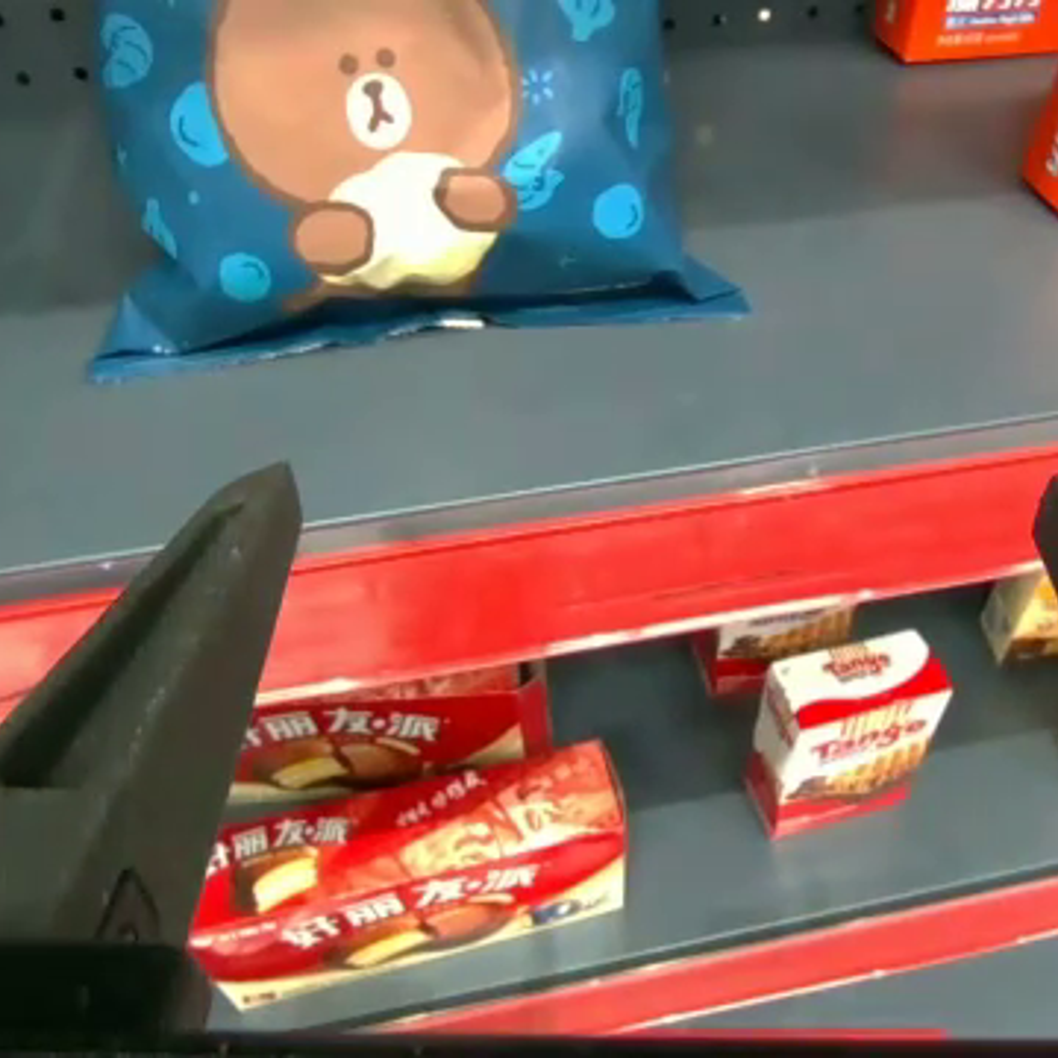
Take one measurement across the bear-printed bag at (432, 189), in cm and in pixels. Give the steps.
Real size: about 16.7 cm
Edges: (127, 189), (668, 189)
Size in the image = 668 - 127 = 541 px
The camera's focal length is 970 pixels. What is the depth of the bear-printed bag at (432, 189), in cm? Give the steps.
Depth = focal length * real size / size in the image = 970 * 16.7 / 541 = 29.9 cm
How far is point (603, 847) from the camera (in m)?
0.55
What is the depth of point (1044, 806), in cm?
66.9
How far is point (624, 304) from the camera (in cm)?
34.4
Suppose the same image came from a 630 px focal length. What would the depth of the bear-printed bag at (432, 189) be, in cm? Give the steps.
Depth = focal length * real size / size in the image = 630 * 16.7 / 541 = 19.4 cm
